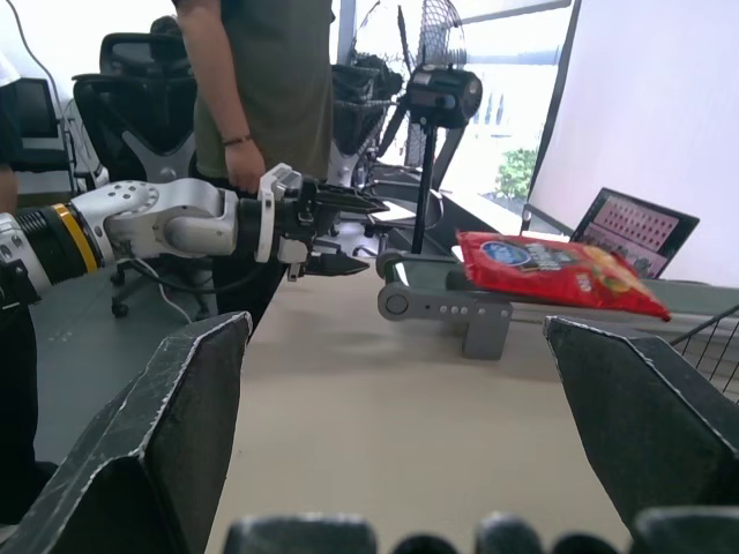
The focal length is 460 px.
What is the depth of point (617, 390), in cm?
7.8
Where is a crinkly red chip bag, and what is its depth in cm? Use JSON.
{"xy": [570, 274], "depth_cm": 44.2}
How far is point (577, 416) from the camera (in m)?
0.092
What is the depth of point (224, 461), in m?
0.084
